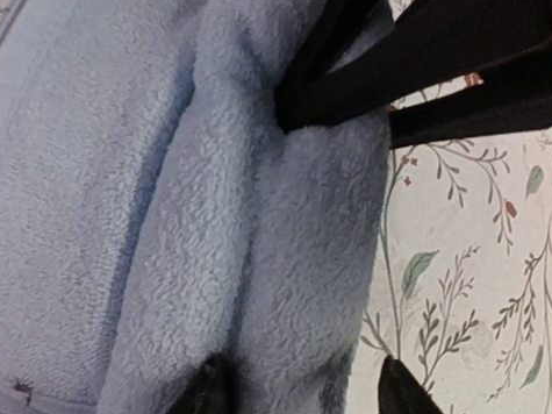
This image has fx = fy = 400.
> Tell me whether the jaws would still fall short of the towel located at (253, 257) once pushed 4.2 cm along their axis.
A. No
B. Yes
A
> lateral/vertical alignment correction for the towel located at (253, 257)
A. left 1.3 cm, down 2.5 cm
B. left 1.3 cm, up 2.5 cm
B
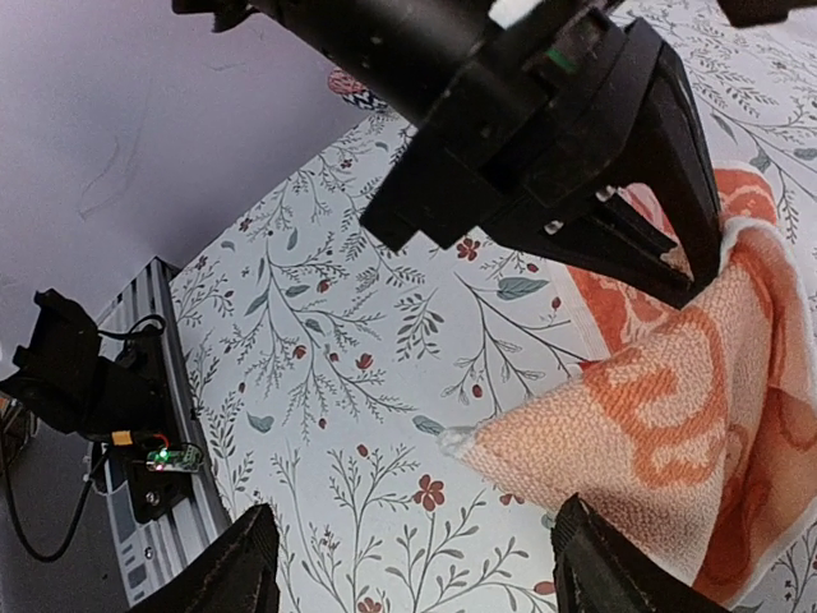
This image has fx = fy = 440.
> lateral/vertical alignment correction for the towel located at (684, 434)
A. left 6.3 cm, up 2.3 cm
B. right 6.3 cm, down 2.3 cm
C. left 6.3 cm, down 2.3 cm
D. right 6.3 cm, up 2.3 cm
D
